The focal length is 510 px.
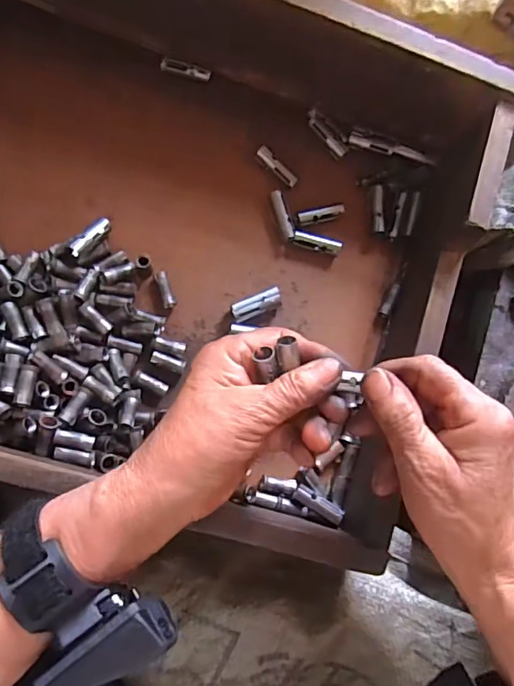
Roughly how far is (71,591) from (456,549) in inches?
7.44

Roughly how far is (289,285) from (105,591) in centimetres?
23.7

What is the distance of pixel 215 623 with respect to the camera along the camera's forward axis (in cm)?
33.8

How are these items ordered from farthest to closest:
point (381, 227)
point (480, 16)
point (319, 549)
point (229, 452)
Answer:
point (480, 16)
point (381, 227)
point (319, 549)
point (229, 452)

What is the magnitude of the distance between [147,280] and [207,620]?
0.238 m

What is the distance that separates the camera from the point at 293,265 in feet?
1.275

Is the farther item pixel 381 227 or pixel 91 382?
pixel 381 227

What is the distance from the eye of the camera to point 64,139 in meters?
0.377

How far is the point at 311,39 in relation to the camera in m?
0.381

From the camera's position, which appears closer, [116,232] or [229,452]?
[229,452]

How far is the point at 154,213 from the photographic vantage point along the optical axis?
382mm

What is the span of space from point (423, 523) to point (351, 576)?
134 mm

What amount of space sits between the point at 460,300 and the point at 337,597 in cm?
25.3

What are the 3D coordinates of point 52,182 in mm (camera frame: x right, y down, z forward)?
(-148, -115, 372)

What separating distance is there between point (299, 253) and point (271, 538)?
204 millimetres

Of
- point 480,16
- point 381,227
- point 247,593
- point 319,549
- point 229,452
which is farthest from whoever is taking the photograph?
point 480,16

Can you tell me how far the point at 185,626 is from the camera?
1.115ft

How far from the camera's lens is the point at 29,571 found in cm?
23.7

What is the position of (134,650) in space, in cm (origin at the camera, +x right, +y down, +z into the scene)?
(-6.1, 15.3, 24.9)

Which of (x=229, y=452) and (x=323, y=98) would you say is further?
(x=323, y=98)

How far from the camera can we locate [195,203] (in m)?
0.390

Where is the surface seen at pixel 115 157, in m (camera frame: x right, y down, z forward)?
(-0.105, -0.137, 0.383)

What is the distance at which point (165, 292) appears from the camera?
365 mm
